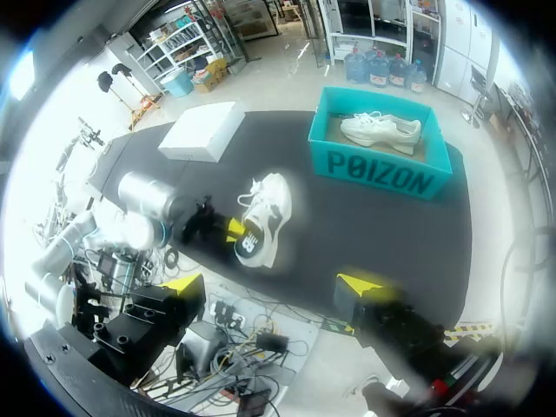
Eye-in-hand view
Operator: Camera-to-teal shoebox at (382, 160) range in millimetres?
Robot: about 379 mm
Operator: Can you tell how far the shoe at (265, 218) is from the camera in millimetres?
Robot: about 463 mm
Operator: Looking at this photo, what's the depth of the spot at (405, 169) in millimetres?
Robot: about 368 mm
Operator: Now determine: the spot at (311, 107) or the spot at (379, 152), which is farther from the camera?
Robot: the spot at (311, 107)
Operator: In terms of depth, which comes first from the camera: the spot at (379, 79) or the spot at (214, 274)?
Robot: the spot at (214, 274)
